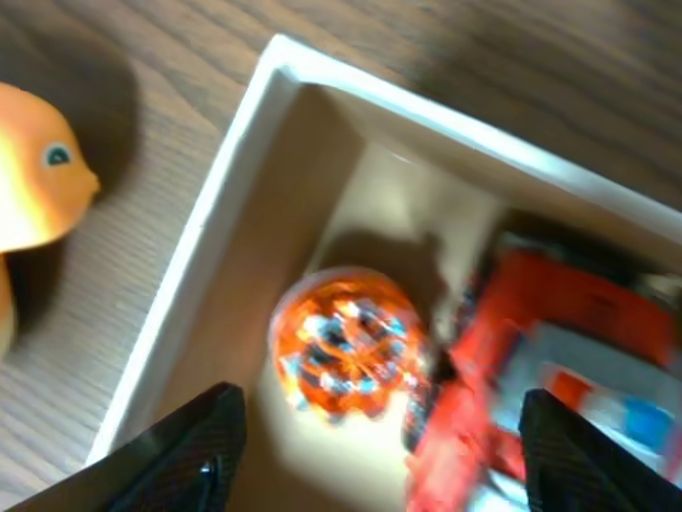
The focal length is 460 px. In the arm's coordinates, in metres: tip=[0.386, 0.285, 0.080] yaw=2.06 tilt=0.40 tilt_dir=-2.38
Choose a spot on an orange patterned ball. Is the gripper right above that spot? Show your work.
Orange patterned ball: pixel (348, 342)
Spot straight below the gripper: (401, 348)
Gap right in the image ≈ -0.018 m
Gap up in the image ≈ 0.003 m
Image right, in the arm's axes = (cos(yaw), sin(yaw)) = (cos(2.06), sin(2.06)) = (-0.470, 0.883)
Image up, in the arm's axes = (-sin(yaw), cos(yaw)) = (-0.883, -0.470)
Move = gap right · image right + gap up · image up = -0.018 · (-0.470, 0.883) + 0.003 · (-0.883, -0.470) = (0.006, -0.017) m
Target = tip + move = (0.386, 0.285) + (0.006, -0.017) = (0.392, 0.268) m
Distance to move = √(0.006² + (-0.017)²) = 0.018 m
Lined up (within 0.02 m)? 0.018 < 0.02, so yes
